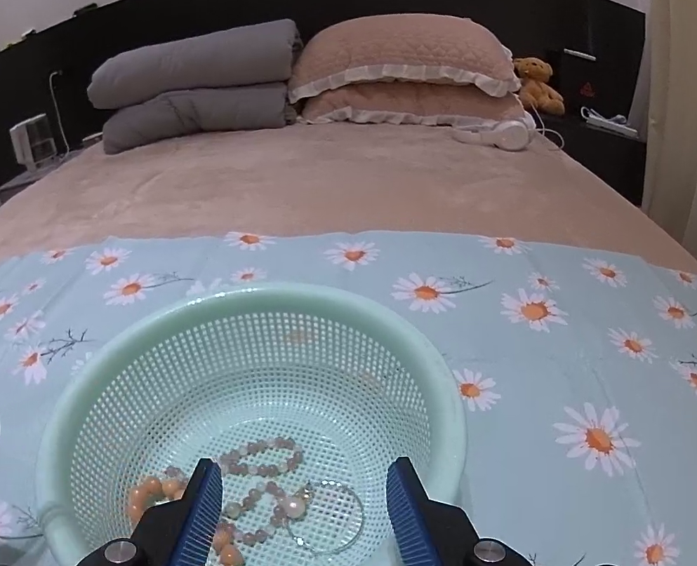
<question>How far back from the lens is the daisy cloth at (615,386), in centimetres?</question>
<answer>28.8 centimetres</answer>
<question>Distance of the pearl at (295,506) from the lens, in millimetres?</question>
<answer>212 millimetres</answer>
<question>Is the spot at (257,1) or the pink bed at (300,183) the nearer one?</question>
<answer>The pink bed at (300,183)</answer>
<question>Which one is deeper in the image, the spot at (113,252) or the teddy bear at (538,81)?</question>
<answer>The teddy bear at (538,81)</answer>
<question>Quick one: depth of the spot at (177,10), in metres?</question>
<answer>1.325 metres</answer>
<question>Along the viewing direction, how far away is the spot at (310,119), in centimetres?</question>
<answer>121.7 centimetres</answer>
